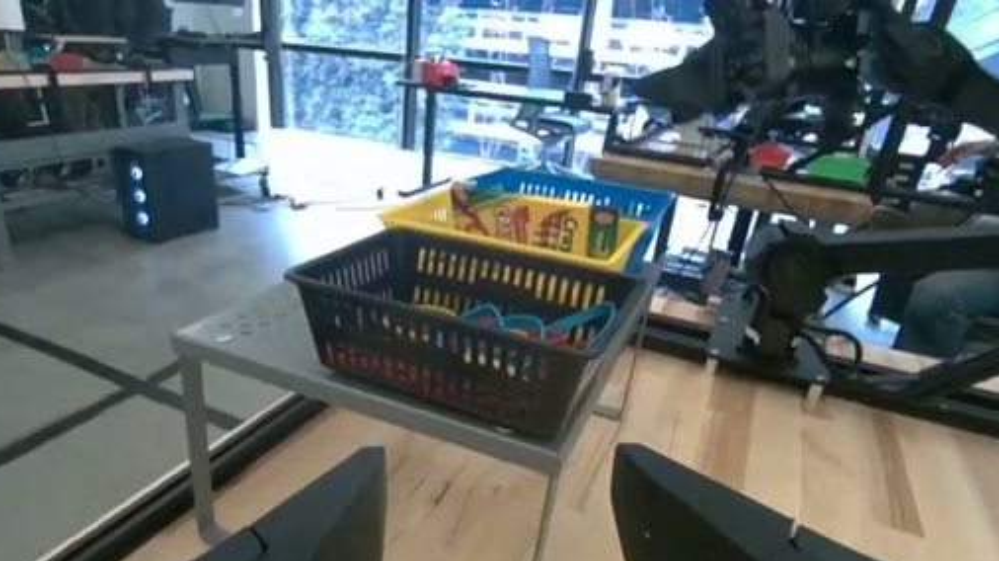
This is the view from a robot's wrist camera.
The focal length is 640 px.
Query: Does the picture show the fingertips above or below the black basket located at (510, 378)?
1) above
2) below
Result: 2) below
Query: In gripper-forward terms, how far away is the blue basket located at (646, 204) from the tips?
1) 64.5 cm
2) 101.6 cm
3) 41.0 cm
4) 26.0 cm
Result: 3) 41.0 cm
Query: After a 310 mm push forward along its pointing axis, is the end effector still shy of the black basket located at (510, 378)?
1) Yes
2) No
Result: 2) No
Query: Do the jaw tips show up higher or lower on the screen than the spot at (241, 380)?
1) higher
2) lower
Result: 2) lower
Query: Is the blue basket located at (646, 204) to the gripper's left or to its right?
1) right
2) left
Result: 1) right
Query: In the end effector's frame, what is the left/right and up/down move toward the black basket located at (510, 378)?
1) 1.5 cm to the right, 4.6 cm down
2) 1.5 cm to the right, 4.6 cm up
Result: 1) 1.5 cm to the right, 4.6 cm down
